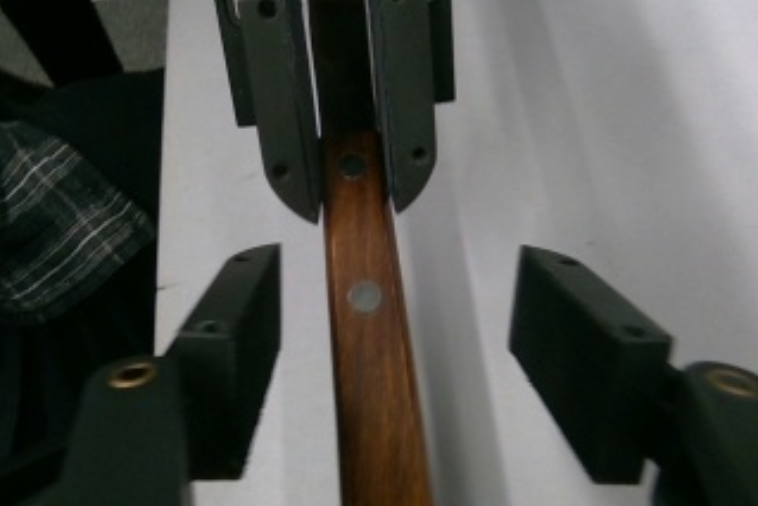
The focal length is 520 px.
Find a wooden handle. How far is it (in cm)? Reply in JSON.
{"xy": [383, 457], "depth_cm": 8.3}
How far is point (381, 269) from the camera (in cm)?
9.5
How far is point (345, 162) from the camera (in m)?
0.104
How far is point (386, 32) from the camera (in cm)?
8.7
